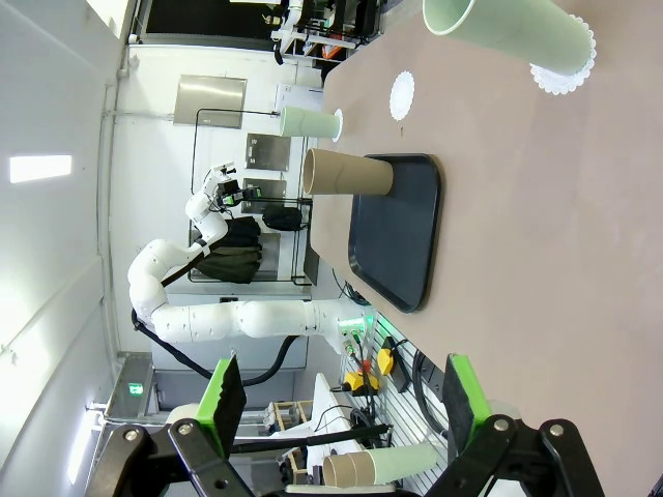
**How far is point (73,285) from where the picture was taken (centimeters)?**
~289.1 centimeters

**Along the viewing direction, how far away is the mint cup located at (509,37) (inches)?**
~9.9 inches

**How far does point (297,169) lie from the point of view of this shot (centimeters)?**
~441.5 centimeters

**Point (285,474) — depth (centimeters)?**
~301.5 centimeters

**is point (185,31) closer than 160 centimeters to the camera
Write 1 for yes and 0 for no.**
0

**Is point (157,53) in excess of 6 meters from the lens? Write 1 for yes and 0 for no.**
0

